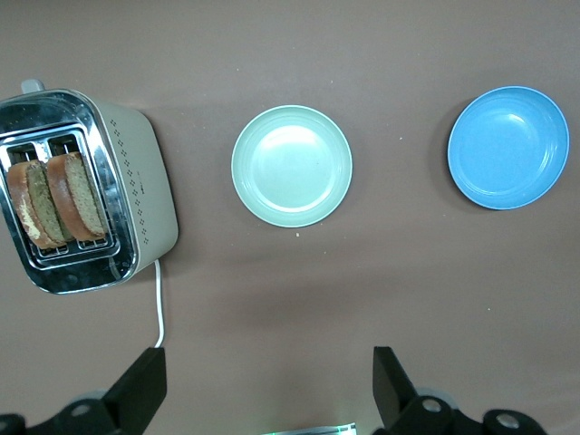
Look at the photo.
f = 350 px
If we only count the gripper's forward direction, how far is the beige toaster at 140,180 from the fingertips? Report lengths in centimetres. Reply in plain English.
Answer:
33.2 cm.
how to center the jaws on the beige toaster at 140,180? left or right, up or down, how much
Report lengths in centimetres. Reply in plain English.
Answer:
Roughly 20.2 cm left and 9.0 cm up.
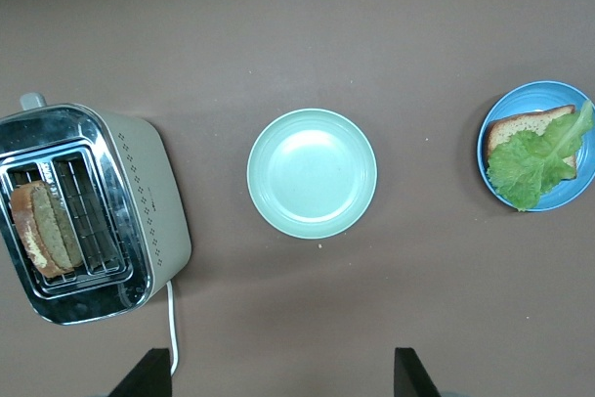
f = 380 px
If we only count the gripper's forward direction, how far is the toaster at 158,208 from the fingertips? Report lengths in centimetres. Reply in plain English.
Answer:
33.9 cm.
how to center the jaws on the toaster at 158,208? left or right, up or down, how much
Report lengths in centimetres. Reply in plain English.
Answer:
Roughly 18.7 cm left and 3.7 cm up.
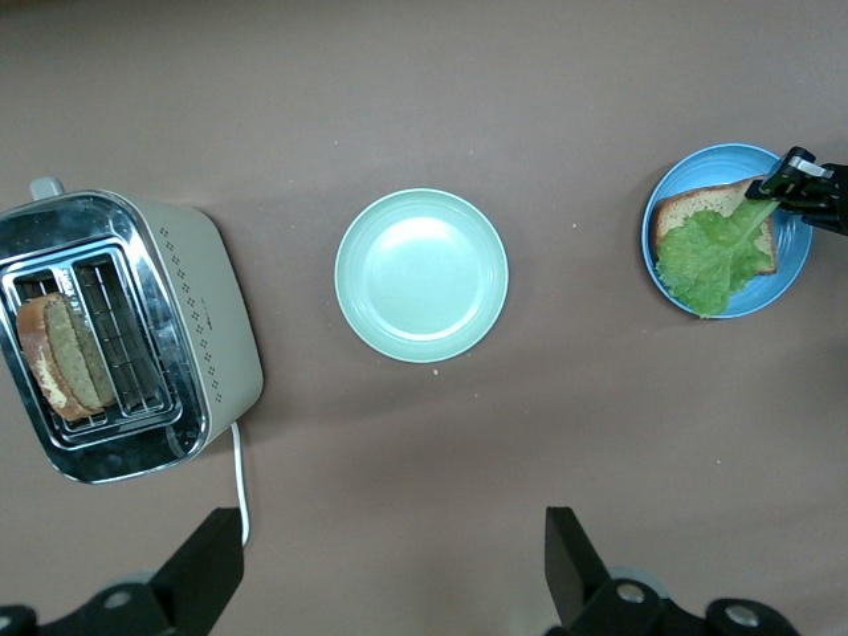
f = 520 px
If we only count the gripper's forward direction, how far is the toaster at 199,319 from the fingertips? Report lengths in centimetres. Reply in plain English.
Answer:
31.2 cm.
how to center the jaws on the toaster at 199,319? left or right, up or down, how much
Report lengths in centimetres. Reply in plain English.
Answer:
Roughly 20.1 cm left and 3.8 cm up.
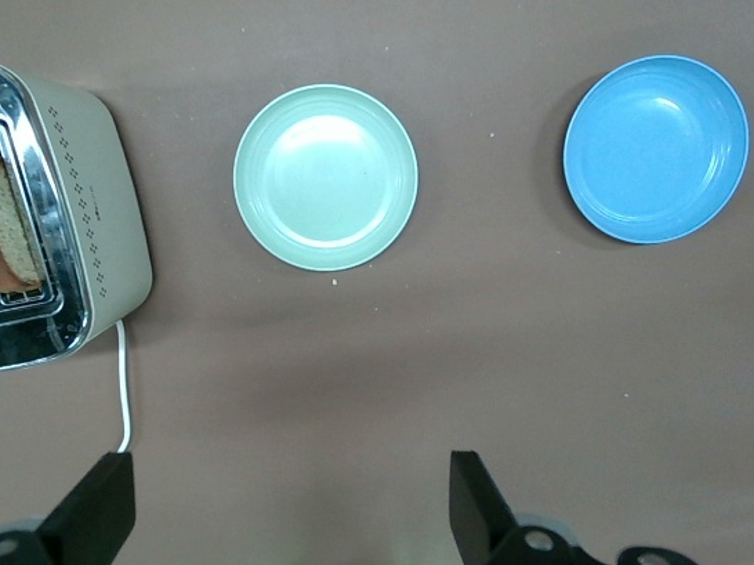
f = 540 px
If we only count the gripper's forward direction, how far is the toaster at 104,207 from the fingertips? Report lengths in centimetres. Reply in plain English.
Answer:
34.5 cm.
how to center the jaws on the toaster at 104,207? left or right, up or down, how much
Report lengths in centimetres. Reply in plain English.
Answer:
Roughly 20.0 cm left and 8.1 cm up.
